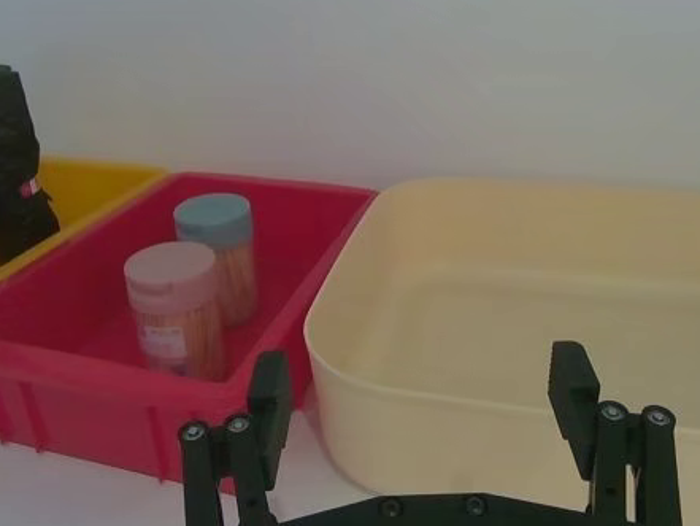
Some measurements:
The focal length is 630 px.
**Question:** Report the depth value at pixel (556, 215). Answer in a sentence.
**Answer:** Relative to the camera, pixel (556, 215) sits at a depth of 15.5 inches.

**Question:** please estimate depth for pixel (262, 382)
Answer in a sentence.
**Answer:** The camera's distance to pixel (262, 382) comes out to 6.4 inches.

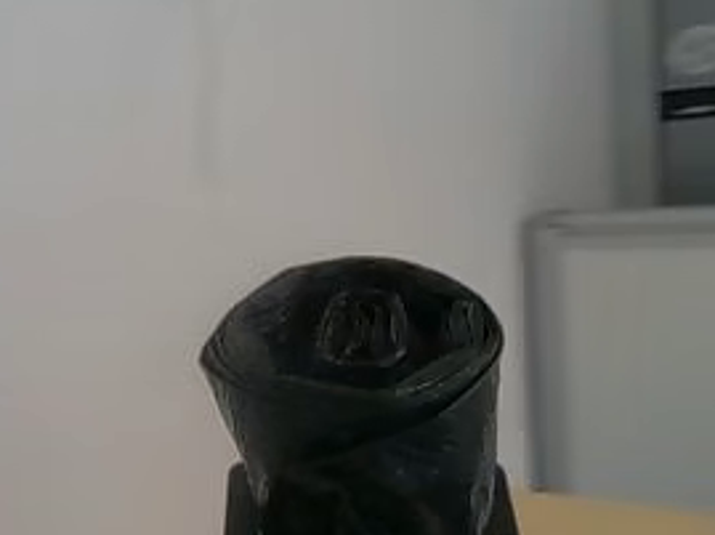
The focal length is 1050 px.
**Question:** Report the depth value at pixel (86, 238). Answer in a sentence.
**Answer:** Relative to the camera, pixel (86, 238) sits at a depth of 16.9 inches.

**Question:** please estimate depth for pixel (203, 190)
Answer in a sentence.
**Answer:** The camera's distance to pixel (203, 190) comes out to 18.9 inches.

